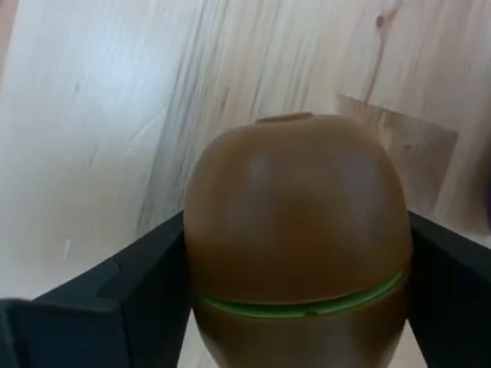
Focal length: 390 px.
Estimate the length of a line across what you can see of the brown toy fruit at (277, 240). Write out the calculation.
True size ≈ 4.8 cm
Edges: (186, 240), (410, 240)
Size in the image = 410 - 186 = 224 px
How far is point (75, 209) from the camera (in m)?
0.109
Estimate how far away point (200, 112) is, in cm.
11.0
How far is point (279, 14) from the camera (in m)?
0.109
